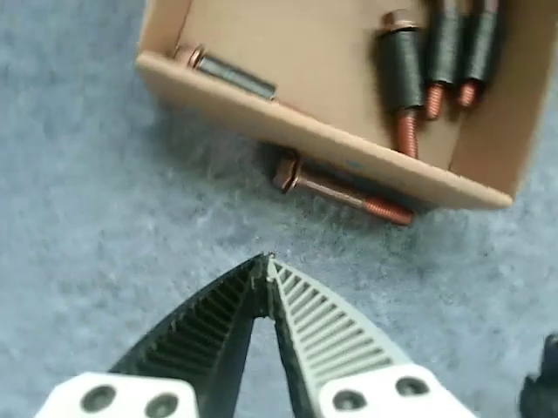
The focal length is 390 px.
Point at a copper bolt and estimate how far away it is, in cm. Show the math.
Pixel: (289, 176)
Endpoints: (276, 171), (396, 204)
Span in pixels = √((396 - 276)² + (204 - 171)²) = 124 px
Physical span ≈ 6.4 cm
Depth = focal length × physical span / span in pixels = 390 × 6.4 / 124 = 20.1 cm
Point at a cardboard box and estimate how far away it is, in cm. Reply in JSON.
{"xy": [305, 45], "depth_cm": 19.4}
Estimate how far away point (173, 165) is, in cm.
18.1
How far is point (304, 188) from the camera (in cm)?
19.2
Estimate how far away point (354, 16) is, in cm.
19.9
